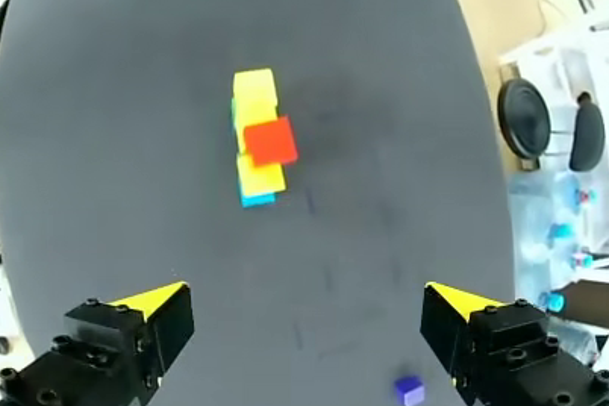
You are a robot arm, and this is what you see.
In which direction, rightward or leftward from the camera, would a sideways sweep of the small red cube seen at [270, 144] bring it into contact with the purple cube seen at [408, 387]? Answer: rightward
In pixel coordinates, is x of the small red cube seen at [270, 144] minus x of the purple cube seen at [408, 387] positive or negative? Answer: negative
